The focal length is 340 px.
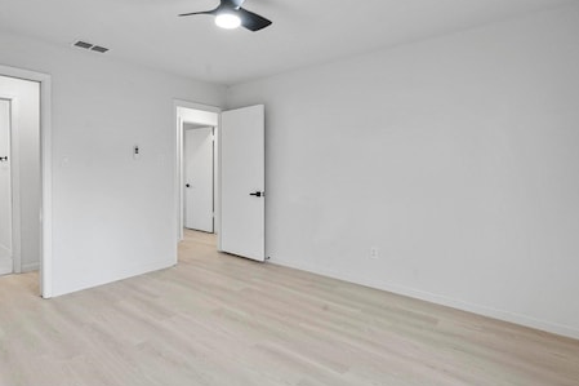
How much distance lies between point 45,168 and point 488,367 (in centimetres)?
401

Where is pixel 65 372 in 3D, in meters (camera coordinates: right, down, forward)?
(-1.43, 1.14, 2.07)

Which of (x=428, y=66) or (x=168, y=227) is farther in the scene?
(x=168, y=227)

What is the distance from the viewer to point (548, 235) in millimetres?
3008

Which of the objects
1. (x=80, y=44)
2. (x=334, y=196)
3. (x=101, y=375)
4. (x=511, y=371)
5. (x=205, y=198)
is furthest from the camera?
(x=205, y=198)

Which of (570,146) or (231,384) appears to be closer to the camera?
(231,384)

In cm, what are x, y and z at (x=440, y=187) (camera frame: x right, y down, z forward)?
(141, -6, 346)

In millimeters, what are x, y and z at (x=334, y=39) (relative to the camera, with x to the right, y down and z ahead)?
(428, -1527, 3361)

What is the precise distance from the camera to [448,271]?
3467 millimetres

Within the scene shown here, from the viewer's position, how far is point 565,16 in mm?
2828

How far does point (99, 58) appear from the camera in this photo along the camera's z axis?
11.4ft

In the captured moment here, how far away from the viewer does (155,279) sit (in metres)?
3.89

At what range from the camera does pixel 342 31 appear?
3.17m

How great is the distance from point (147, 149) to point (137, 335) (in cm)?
229

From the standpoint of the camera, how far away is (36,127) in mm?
3954

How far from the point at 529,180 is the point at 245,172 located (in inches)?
123

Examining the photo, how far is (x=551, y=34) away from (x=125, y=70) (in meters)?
4.06

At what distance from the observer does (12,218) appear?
3943 mm

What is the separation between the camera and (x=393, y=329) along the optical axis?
9.67 ft

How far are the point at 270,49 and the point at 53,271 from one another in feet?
10.6

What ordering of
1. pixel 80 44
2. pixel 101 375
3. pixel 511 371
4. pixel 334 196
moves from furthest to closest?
pixel 334 196 > pixel 80 44 > pixel 511 371 > pixel 101 375

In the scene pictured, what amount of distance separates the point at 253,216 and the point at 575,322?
3303 millimetres

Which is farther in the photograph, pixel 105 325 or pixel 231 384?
pixel 105 325
